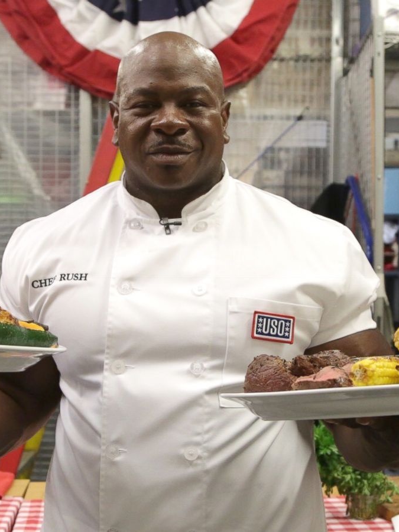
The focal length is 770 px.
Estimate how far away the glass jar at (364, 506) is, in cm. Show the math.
Endpoints: (346, 507), (379, 507)
Actual size ≈ 9.0 cm
Size in the image = 379 - 346 = 33 px
Depth = focal length × actual size / size in the image = 770 × 9.0 / 33 = 210.0 cm
